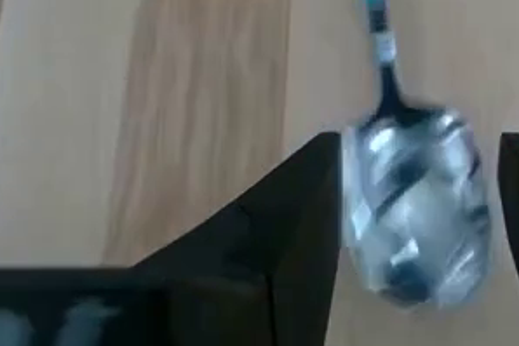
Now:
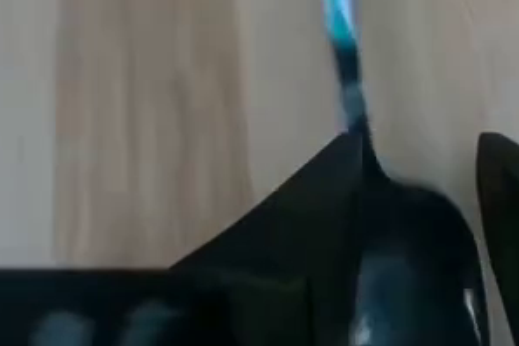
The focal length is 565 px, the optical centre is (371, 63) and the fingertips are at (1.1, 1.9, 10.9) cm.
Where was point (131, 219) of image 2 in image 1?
[178, 192]
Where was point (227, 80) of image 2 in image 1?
[274, 84]
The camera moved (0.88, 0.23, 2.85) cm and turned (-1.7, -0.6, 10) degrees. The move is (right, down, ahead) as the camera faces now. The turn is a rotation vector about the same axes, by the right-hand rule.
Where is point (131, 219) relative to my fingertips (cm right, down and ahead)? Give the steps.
Same point in image 1: (178, 192)
Lens distortion: small
Without the rotation = (178, 192) rotated by (1.7, 0.6, -10) degrees = (209, 205)
Shift in x = 209 - 131 = 78 px
Pixels from centre = 209 - 371 = -162 px
Depth = (focal length · move right - pixels from centre · move ahead) / shift = (565 · 0.88 - (-162) · 2.85) / 78 = (497.2 - (-461.7)) / 78 = 958.9 / 78 = 12.3 cm
Right of the camera = (x - centre x) · depth / focal length = (131 - 371) · 12.3 / 565 = -5.2 cm
Down from the camera = (y - centre y) · depth / focal length = (219 - 63) · 12.3 / 565 = 3.4 cm
From the fingertips = (right, down, depth) - fingertips = (-5.2, 3.4, 12.3) - (1.1, 1.9, 10.9) = (-6.3, 1.5, 1.4) cm
Would the fingertips close on that exact spot? no
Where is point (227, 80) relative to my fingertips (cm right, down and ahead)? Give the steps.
Same point in image 1: (274, 84)
Lens distortion: small
Without the rotation = (274, 84) rotated by (1.7, 0.6, -10) degrees = (284, 83)
Shift in x = 284 - 227 = 57 px
Pixels from centre = 284 - 371 = -87 px
Depth = (focal length · move right - pixels from centre · move ahead) / shift = (565 · 0.88 - (-87) · 2.85) / 57 = (497.2 - (-247.95)) / 57 = 745.15 / 57 = 13.1 cm
Right of the camera = (x - centre x) · depth / focal length = (227 - 371) · 13.1 / 565 = -3.3 cm
Down from the camera = (y - centre y) · depth / focal length = (80 - 63) · 13.1 / 565 = 0.4 cm
From the fingertips = (right, down, depth) - fingertips = (-3.3, 0.4, 13.1) - (1.1, 1.9, 10.9) = (-4.4, -1.5, 2.2) cm
Would the fingertips close on that exact spot? no
